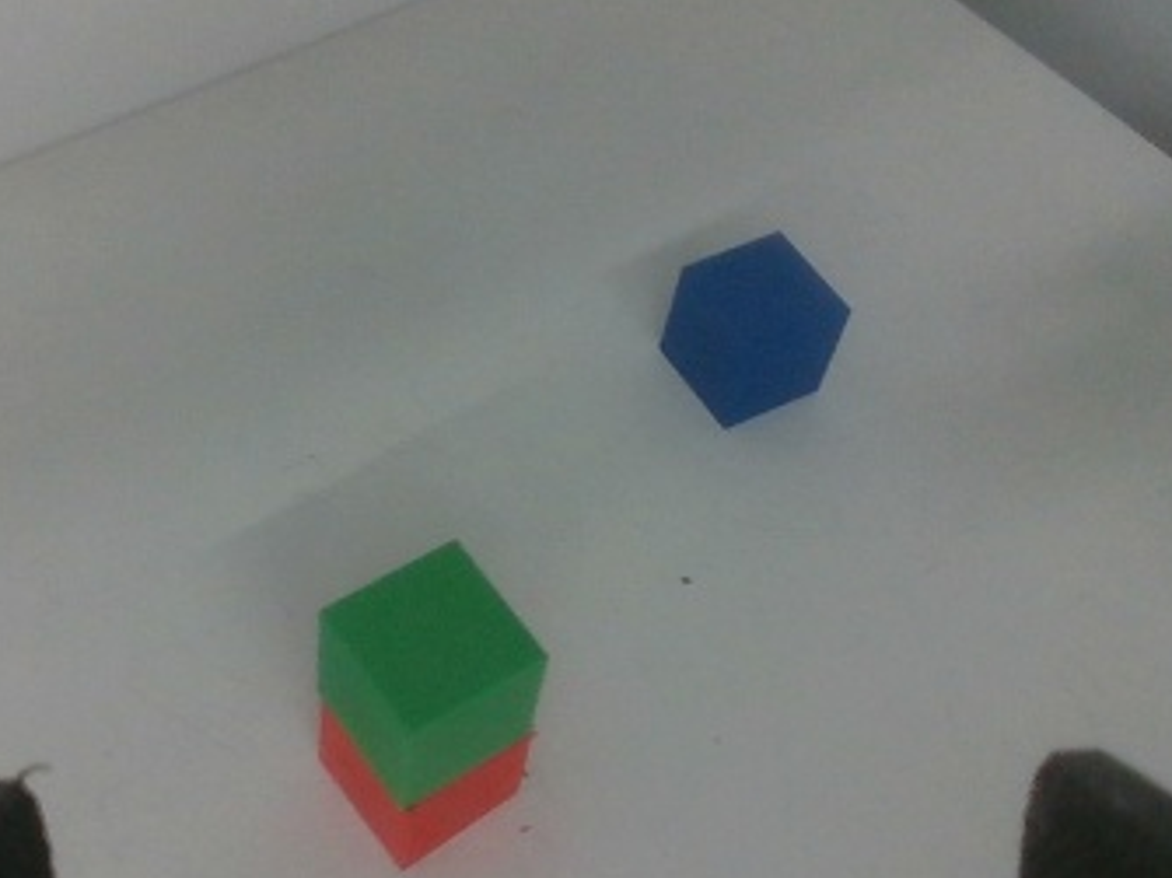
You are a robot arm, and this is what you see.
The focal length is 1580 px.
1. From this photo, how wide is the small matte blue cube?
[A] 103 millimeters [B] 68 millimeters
[B]
